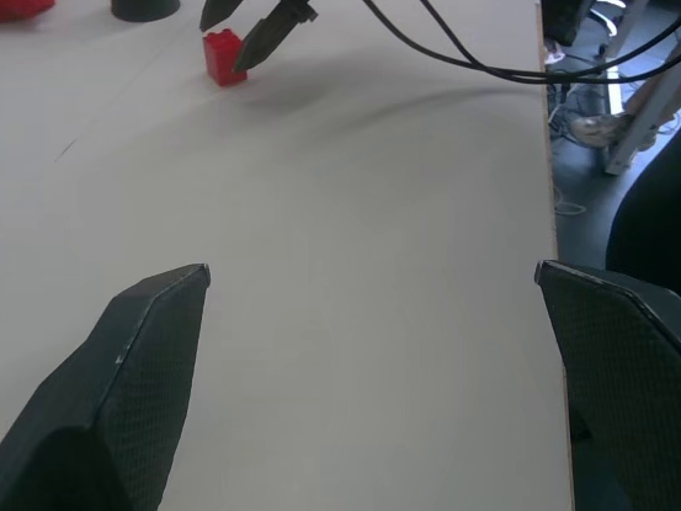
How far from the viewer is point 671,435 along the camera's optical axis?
6.6 cm

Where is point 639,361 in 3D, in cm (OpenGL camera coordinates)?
(4.4, -1.5, -7.2)

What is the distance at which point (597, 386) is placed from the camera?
0.081m

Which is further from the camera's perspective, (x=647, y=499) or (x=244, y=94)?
(x=244, y=94)

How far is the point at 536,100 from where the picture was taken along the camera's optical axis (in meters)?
0.424

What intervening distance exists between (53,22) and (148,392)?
1.920 ft

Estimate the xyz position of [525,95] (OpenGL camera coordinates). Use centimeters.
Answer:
(16.2, 14.1, -42.6)

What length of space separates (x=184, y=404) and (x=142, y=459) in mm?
18

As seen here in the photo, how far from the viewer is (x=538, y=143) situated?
387 mm

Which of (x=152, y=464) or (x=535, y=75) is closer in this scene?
(x=152, y=464)

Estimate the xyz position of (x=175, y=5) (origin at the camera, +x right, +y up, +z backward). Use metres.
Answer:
(-0.184, 0.279, -0.523)

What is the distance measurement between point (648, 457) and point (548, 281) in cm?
3.8

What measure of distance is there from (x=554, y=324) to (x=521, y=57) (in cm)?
44.5

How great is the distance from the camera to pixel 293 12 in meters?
0.385

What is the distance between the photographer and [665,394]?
67 mm

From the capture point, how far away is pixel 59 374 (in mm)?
61

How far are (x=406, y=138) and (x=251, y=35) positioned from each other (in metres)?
0.155

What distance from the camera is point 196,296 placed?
93 millimetres

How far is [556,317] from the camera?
0.098m

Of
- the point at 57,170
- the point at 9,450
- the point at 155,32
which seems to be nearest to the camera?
the point at 9,450

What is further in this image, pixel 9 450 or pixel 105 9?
pixel 105 9

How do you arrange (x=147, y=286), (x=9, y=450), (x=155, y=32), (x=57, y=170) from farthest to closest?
(x=155, y=32), (x=57, y=170), (x=147, y=286), (x=9, y=450)

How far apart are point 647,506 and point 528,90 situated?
0.425 metres
